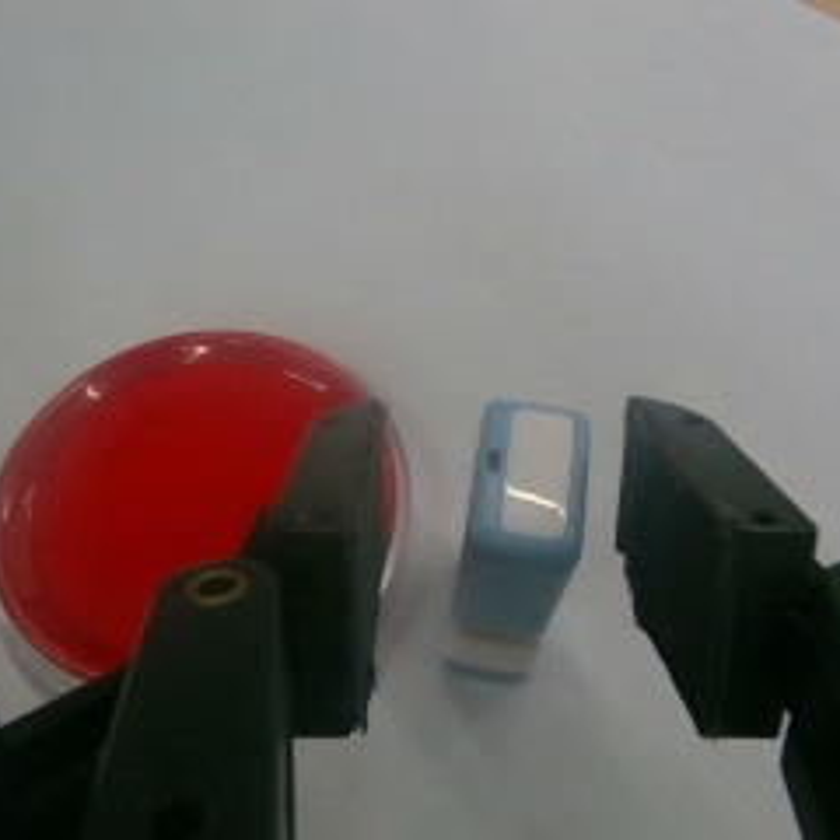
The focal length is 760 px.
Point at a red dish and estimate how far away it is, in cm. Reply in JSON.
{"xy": [152, 456], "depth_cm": 14.8}
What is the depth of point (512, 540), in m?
0.095
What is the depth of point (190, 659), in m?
0.060
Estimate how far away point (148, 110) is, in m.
0.227
